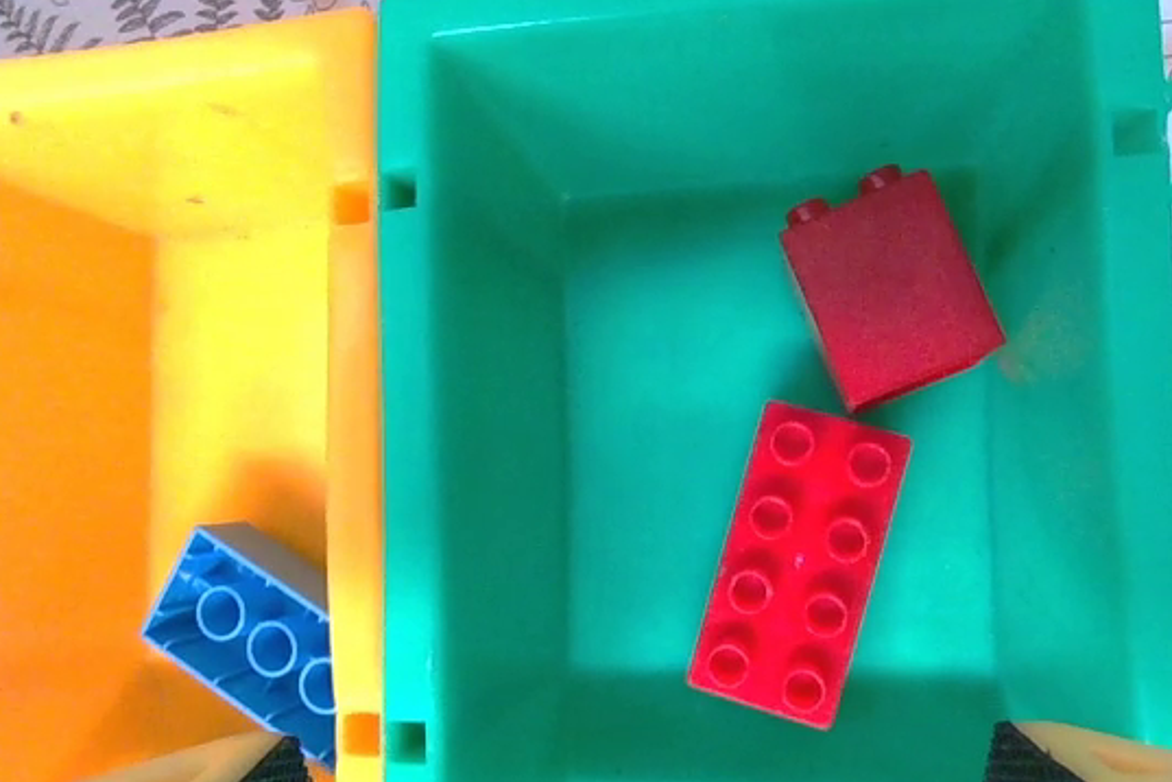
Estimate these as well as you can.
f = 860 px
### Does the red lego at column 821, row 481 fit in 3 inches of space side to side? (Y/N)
Y

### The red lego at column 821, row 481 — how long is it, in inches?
2.5

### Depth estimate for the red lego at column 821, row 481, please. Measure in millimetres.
178

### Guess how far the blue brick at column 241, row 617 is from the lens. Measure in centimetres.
20.2

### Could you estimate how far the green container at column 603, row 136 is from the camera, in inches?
7.0

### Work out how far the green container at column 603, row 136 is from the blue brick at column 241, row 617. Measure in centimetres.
13.9

